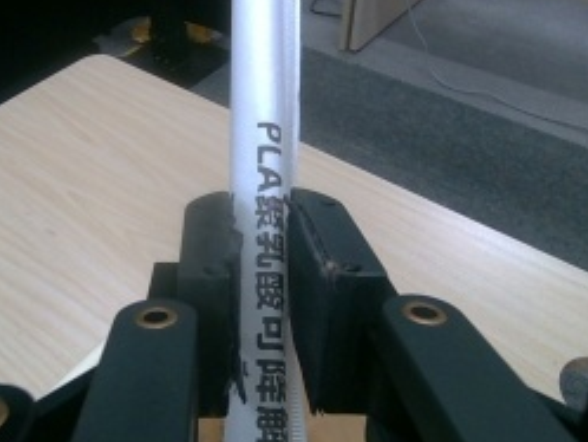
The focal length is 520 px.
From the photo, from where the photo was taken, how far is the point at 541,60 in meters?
1.725

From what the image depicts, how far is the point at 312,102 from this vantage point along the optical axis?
5.064 ft

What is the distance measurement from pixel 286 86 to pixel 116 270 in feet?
0.959

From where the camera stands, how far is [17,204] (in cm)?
39.6

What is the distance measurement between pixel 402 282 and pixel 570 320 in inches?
4.05

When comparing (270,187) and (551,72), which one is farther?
(551,72)

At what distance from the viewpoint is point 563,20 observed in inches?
74.76

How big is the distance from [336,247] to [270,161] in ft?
0.084

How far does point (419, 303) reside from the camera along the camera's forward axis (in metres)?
0.076

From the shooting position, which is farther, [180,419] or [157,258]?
[157,258]

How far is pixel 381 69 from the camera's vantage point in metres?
1.670

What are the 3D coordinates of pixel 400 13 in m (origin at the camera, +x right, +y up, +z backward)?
(0.372, 0.741, -1.870)

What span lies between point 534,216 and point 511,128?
1.045ft

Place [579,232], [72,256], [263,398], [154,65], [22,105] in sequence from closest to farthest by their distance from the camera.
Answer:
[263,398], [72,256], [22,105], [579,232], [154,65]

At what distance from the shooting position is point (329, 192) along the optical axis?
0.423 metres

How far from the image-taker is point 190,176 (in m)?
0.426

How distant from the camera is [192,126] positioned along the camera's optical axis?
46.9 centimetres

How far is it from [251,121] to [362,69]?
1646 mm

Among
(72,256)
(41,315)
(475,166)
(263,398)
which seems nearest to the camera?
(263,398)

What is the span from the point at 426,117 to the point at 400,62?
28.3 cm

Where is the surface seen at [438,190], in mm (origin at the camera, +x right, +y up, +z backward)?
(348, 78, -1334)

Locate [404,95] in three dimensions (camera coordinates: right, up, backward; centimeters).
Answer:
(32.4, 37.4, -158.0)

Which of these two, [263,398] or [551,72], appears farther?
[551,72]
